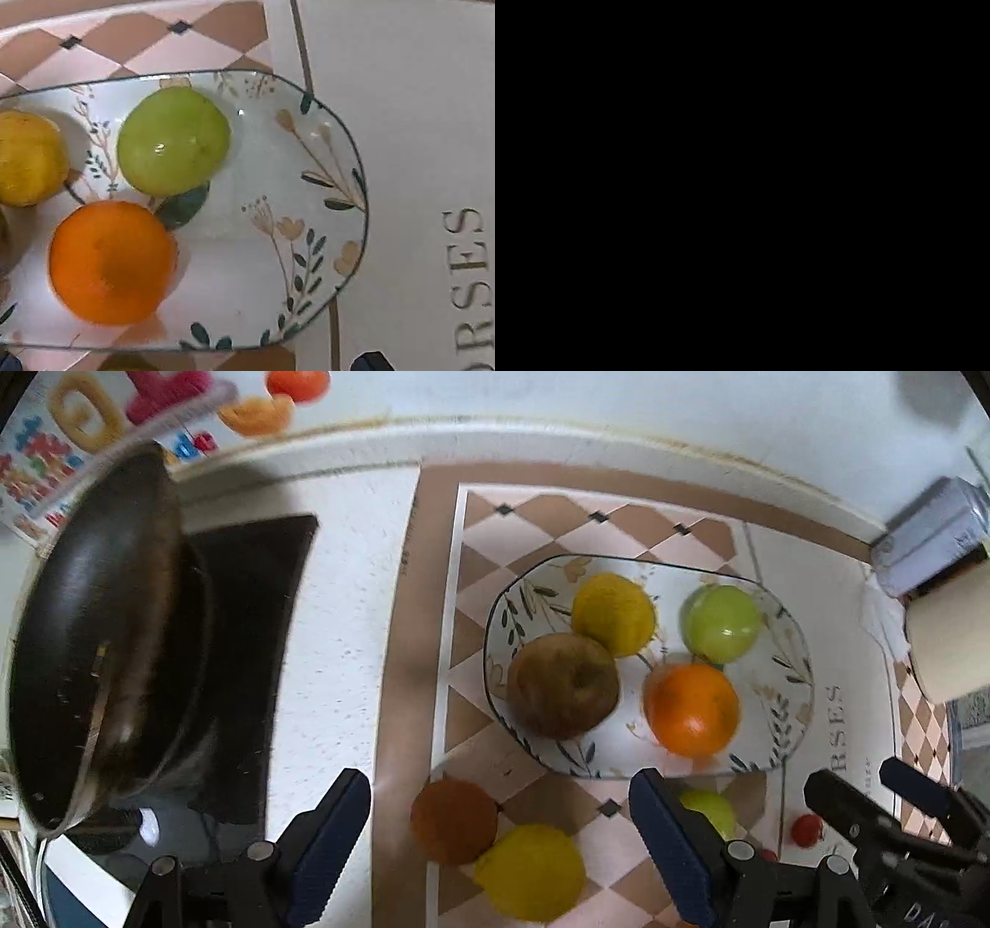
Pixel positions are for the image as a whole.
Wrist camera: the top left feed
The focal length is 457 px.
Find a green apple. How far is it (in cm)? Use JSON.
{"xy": [175, 141], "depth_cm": 21.9}
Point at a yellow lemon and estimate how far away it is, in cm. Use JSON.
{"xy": [20, 158], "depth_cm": 22.9}
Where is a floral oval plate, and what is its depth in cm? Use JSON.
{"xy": [306, 189], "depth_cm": 24.8}
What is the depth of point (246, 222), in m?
0.251
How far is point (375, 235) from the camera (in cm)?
24.6
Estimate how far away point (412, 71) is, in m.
0.268
